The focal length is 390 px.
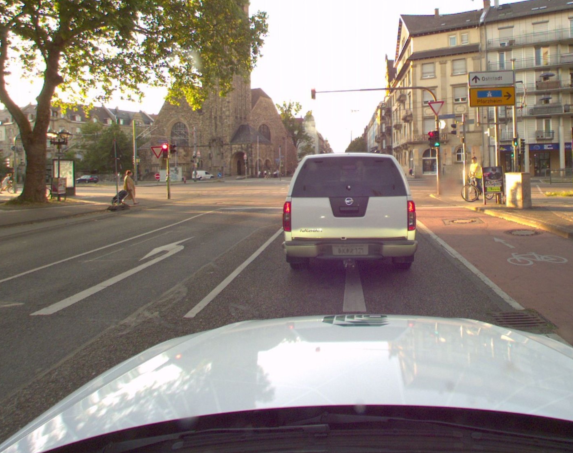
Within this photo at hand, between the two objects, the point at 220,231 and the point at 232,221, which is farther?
the point at 232,221

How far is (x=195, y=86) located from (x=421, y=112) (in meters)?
31.5

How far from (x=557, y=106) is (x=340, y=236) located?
1826 inches

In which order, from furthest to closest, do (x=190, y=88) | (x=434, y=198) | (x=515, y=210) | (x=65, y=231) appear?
(x=190, y=88)
(x=434, y=198)
(x=65, y=231)
(x=515, y=210)

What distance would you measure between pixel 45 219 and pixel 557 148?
164 ft

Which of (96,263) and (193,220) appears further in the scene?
(193,220)

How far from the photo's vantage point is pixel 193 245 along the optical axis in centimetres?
846

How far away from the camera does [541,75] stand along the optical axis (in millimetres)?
39075

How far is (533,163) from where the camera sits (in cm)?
4434

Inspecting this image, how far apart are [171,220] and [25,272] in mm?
6215

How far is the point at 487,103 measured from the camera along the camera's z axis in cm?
1175

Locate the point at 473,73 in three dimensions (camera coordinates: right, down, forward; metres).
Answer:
(6.20, -4.97, 11.73)

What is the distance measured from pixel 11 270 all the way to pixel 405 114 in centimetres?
4990

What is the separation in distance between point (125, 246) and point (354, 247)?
5.66 meters

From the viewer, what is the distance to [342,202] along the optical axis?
16.8ft

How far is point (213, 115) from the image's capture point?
8004cm

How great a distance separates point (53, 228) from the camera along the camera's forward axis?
1381 centimetres

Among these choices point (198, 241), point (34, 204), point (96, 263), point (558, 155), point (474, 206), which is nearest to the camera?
point (96, 263)

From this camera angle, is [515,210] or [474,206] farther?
[474,206]

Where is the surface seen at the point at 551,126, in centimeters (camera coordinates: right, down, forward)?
(3027, -1096, 3974)

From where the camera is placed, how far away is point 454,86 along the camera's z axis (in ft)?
146

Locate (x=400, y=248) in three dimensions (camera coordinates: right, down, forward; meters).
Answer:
(1.48, 0.27, 4.95)

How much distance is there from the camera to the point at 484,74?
11613mm
